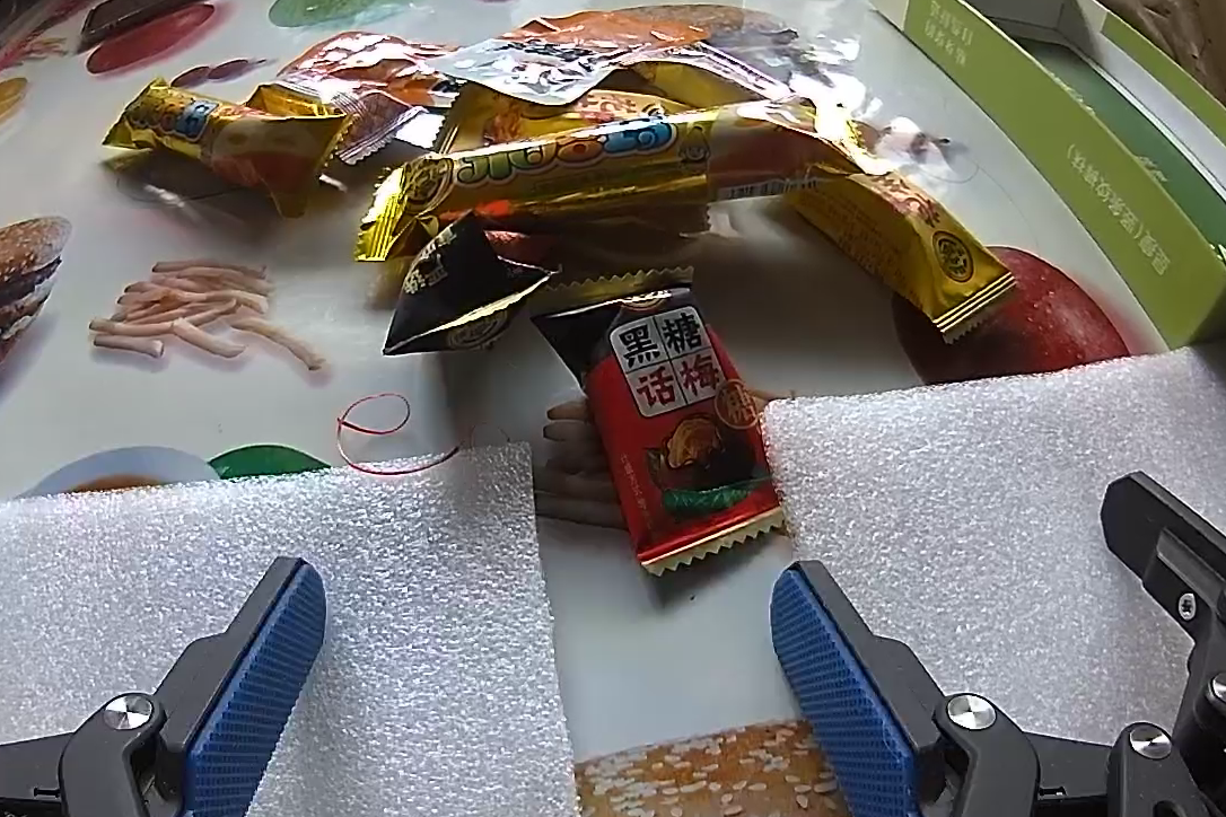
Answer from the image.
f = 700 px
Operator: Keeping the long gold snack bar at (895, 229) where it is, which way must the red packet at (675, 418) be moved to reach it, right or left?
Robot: right
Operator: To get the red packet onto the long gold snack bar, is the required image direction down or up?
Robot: up
